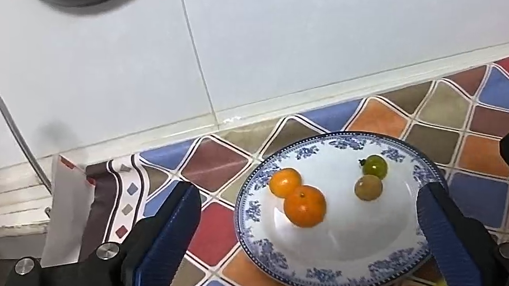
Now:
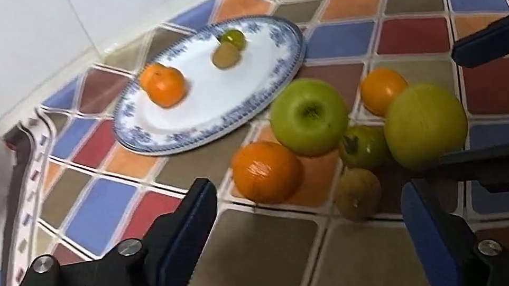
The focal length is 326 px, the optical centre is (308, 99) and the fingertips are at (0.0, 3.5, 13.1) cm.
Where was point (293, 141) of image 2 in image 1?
out of view
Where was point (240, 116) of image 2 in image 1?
[391, 277]
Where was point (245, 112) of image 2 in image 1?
[396, 273]
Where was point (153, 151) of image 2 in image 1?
[290, 282]
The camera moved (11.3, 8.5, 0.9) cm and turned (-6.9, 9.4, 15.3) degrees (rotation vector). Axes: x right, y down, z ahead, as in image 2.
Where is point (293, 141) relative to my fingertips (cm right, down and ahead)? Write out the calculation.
In image 1: out of view, so can't triangulate
Depth ≈ 19.4 cm
Right of the camera = (x - centre x) * depth / focal length = (293 - 308) * 19.4 / 326 = -0.9 cm
Down from the camera = (y - centre y) * depth / focal length = (141 - 99) * 19.4 / 326 = 2.5 cm
Offset = (right, down, depth) - fingertips = (-0.9, 2.5, 19.4) - (0.0, 3.5, 13.1) = (-0.9, -1.0, 6.3) cm
Between the fingers? no
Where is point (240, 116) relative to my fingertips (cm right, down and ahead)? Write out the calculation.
In image 1: (391, 277)
Lens distortion: too large to triangulate
Depth ≈ 24.9 cm
Right of the camera = (x - centre x) * depth / focal length = (240 - 308) * 24.9 / 326 = -5.2 cm
Down from the camera = (y - centre y) * depth / focal length = (116 - 99) * 24.9 / 326 = 1.3 cm
Offset = (right, down, depth) - fingertips = (-5.2, 1.3, 24.9) - (0.0, 3.5, 13.1) = (-5.2, -2.2, 11.8) cm
Between the fingers? no
